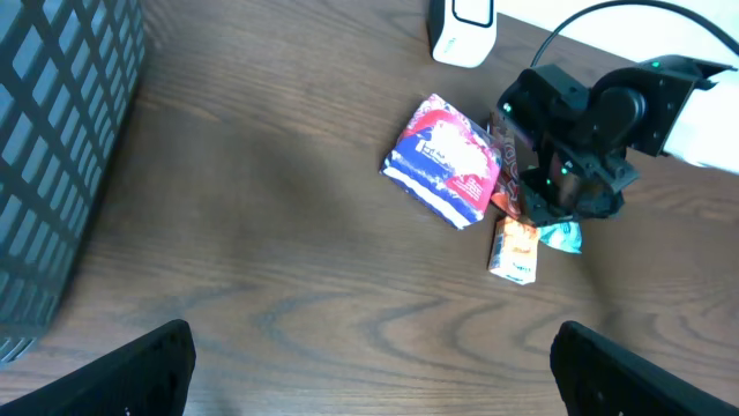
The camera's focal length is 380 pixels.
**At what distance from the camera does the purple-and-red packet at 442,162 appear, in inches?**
About 18.2in

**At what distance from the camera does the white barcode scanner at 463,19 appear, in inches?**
About 20.6in

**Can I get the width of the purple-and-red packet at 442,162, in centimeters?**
About 13.6cm

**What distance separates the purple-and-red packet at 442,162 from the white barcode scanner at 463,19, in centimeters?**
About 22.3cm

